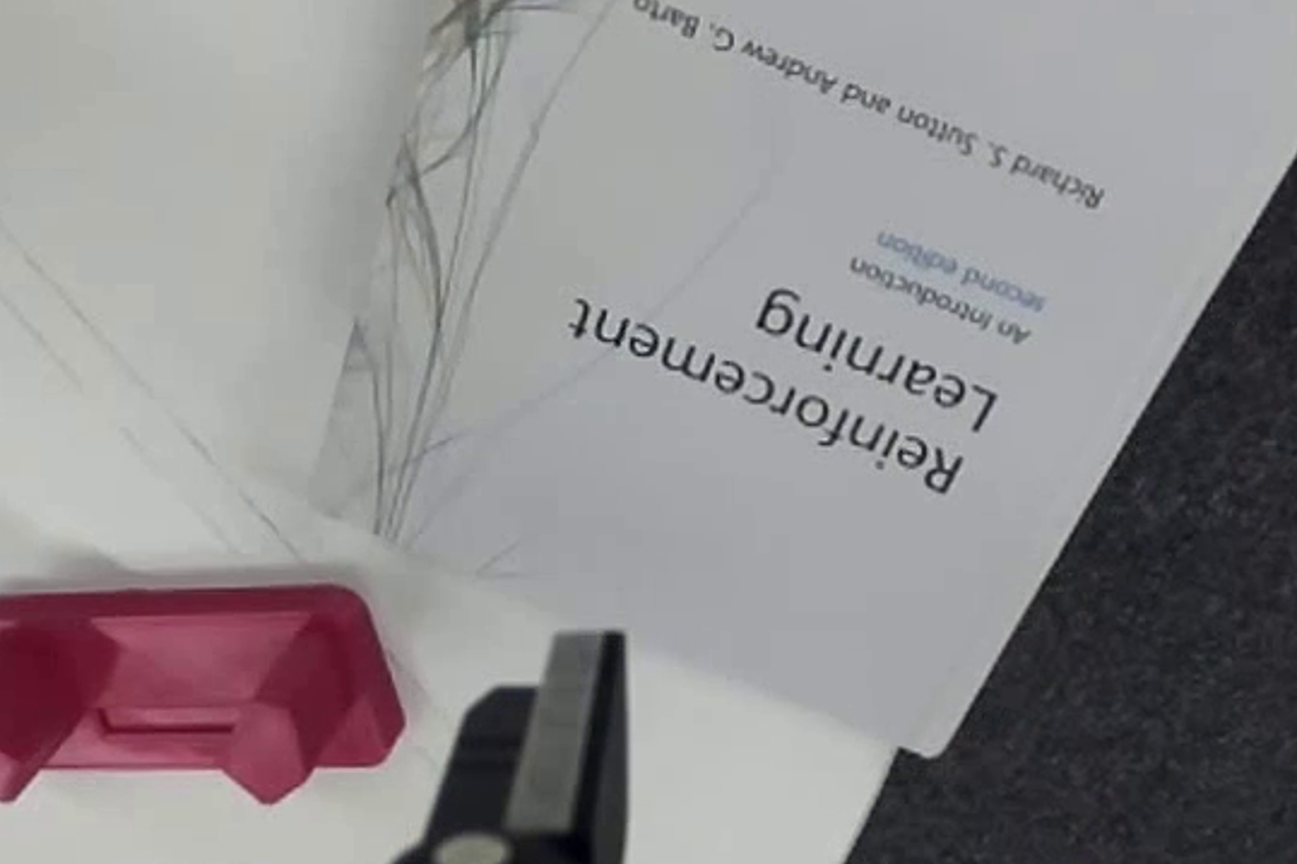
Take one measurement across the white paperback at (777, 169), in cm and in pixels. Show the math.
Physical size ≈ 18.1 cm
Endpoints: (433, 26), (1182, 338)
Size in the image = √((1182 − 433)² + (338 − 26)²) = 811 px
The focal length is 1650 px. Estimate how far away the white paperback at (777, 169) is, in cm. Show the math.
Depth = focal length × physical size ÷ size in the image = 1650 × 18.1 ÷ 811 = 36.8 cm
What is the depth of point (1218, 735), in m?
1.41
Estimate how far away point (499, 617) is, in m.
0.50
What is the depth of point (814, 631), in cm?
42.9
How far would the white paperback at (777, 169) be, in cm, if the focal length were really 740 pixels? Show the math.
Depth = focal length × physical size ÷ size in the image = 740 × 18.1 ÷ 811 = 16.5 cm
